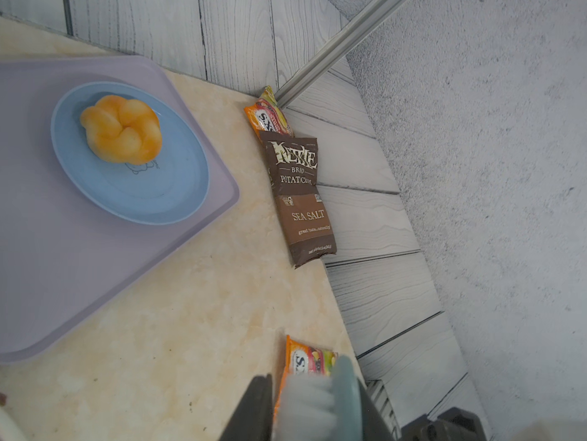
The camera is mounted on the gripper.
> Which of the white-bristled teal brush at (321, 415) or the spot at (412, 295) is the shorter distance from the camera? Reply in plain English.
Should be the white-bristled teal brush at (321, 415).
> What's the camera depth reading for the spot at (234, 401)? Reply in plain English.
The depth is 40.0 centimetres.
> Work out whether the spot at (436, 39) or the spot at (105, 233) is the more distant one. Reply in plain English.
The farther one is the spot at (436, 39).
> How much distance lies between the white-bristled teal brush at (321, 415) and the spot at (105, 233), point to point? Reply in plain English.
It's about 36.0 centimetres.
